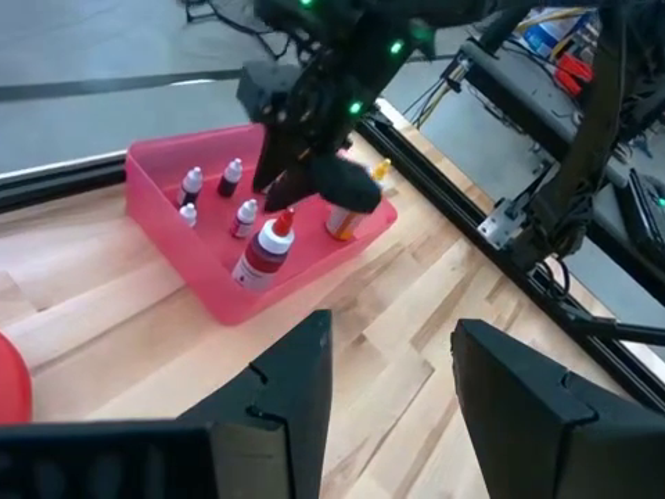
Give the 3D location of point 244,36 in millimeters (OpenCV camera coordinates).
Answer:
(-518, -1259, 2689)

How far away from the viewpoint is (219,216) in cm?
49.6

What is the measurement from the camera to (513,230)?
729mm

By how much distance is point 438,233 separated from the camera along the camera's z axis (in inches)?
27.27

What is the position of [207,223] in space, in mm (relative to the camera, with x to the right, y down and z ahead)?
(-131, -27, 481)

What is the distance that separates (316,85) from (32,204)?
0.266m

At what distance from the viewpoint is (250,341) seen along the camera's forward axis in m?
0.416

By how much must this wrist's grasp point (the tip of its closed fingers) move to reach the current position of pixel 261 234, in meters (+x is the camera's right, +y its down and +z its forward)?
(-0.075, -0.032, 0.271)

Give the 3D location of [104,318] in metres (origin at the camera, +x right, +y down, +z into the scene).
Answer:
(-0.182, 0.055, 0.367)

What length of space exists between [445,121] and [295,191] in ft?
9.389

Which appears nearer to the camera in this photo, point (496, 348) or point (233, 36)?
point (496, 348)

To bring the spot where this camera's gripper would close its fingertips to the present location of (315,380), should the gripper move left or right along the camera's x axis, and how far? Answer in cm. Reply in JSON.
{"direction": "left", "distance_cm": 1.9}

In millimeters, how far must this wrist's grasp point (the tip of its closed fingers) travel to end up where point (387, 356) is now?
386

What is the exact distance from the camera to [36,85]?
1682 millimetres

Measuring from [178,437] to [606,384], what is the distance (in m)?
0.766

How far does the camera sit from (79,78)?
71.25 inches

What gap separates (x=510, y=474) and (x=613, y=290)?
223.3cm

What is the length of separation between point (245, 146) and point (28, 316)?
29.4 centimetres

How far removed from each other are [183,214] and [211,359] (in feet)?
0.443

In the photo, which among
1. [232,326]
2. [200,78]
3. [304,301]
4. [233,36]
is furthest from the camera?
[233,36]

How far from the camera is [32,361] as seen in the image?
32.4cm

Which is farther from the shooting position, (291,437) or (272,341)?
(272,341)

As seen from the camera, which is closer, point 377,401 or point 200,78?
point 377,401

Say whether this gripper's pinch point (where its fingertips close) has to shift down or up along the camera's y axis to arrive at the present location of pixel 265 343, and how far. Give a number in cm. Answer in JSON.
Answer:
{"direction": "down", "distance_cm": 6.7}

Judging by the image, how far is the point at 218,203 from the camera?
1.669 ft

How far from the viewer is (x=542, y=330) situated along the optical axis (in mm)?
659

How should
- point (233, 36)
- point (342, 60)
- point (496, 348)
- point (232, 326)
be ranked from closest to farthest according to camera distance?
point (496, 348) → point (342, 60) → point (232, 326) → point (233, 36)
